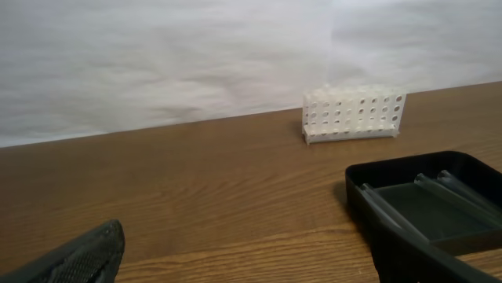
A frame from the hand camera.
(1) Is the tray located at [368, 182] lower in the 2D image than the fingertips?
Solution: No.
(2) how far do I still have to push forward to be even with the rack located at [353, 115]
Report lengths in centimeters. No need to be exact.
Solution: 39 cm.
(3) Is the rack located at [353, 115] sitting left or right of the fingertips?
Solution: Right.
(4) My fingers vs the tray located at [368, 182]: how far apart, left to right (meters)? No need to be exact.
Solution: Right by 0.16 m.
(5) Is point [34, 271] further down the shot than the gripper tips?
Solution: Yes.
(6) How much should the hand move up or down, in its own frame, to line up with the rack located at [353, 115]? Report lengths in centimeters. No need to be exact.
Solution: Down by 9 cm.
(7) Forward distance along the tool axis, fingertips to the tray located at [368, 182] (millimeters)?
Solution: 236 mm.
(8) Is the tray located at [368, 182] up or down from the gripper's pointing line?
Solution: Down.
